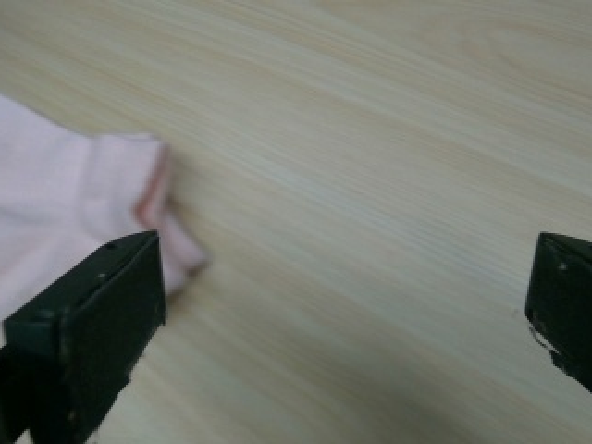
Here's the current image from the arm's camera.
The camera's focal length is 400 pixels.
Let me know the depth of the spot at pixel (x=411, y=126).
6.9 in
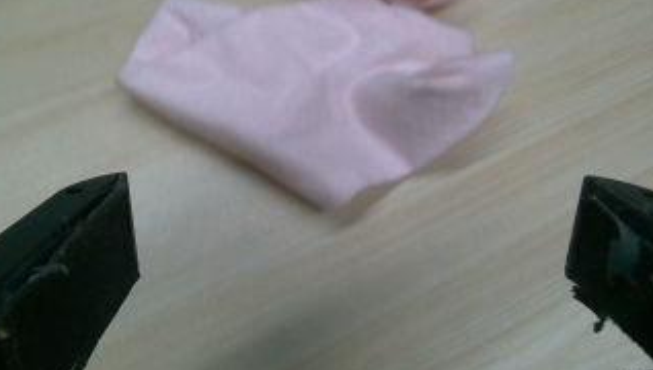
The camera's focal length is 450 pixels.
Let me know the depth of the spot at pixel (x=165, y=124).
6.6 in
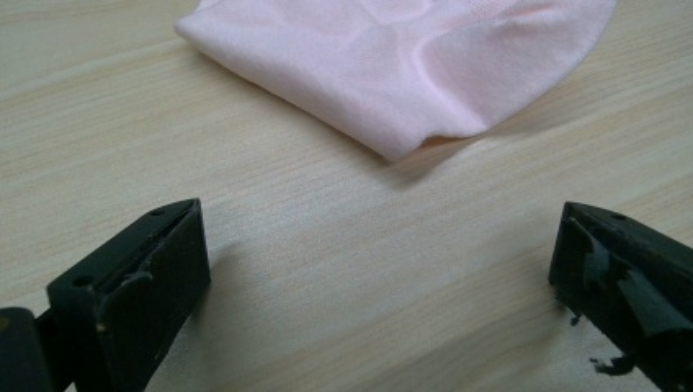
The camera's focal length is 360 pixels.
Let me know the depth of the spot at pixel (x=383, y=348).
3.6 in
